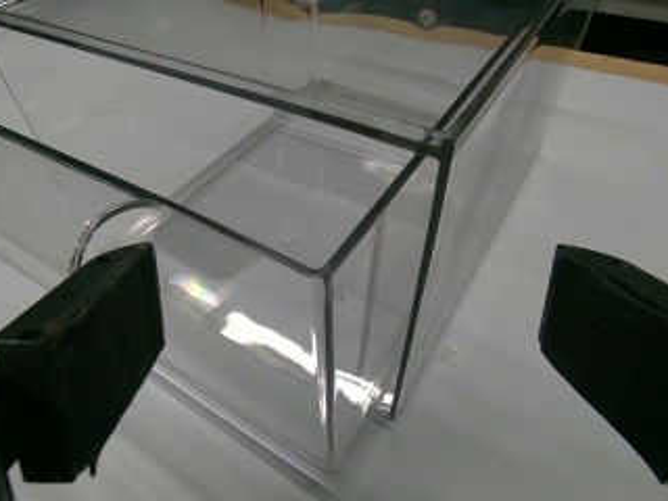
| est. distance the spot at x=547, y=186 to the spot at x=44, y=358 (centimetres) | 24.4 |
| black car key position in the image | Not in the image |
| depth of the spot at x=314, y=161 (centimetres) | 25.9 |
